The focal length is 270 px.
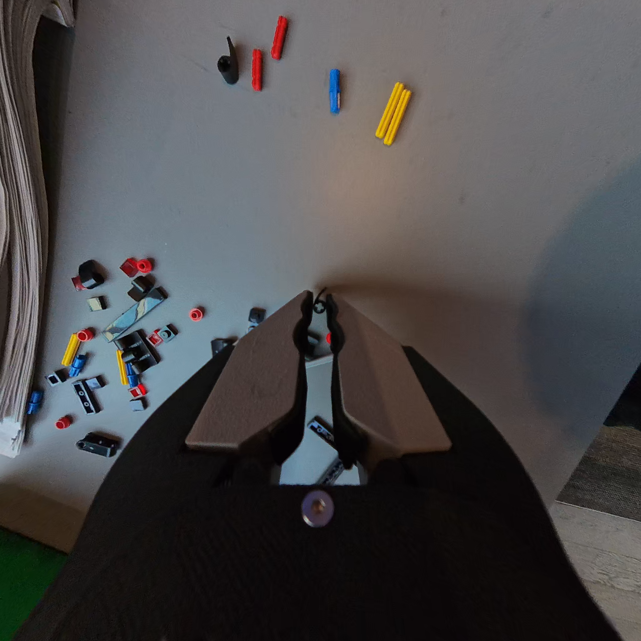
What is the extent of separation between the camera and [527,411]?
6.76 inches

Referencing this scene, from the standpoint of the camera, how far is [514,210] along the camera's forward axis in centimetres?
14.3

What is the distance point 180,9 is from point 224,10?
0.067ft

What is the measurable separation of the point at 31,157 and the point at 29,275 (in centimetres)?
6.0

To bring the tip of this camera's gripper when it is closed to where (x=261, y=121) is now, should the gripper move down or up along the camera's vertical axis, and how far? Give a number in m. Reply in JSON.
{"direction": "up", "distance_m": 0.086}

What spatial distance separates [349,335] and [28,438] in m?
0.24

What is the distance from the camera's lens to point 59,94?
0.14 meters

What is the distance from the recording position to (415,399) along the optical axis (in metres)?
0.08

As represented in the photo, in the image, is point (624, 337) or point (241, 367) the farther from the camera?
point (624, 337)

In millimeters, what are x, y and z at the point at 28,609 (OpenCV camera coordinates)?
(-191, 189, 176)

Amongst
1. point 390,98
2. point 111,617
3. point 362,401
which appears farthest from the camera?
point 390,98

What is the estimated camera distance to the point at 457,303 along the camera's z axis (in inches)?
6.16

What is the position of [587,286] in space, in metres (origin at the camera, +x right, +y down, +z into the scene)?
(0.151, -0.019, 0.152)

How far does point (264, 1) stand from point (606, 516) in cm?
167.7

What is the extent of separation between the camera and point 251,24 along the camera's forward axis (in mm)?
126

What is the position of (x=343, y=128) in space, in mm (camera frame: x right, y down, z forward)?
(11, -97, 136)

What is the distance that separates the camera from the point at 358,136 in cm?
13.7

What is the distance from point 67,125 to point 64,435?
19.0 cm

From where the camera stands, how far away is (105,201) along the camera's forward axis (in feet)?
0.48

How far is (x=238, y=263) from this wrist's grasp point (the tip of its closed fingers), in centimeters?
5.0

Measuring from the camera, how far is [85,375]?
173mm

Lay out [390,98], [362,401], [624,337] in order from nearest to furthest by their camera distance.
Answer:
[362,401] → [390,98] → [624,337]

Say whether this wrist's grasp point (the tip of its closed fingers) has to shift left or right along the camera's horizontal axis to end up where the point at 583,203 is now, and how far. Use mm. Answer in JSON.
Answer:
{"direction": "right", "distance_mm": 139}

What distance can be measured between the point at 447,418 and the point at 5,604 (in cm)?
30.1

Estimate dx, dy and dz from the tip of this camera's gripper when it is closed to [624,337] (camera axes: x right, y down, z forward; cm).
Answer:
(17.9, 2.5, 0.6)

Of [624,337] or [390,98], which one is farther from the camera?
[624,337]

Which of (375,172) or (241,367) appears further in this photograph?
(375,172)
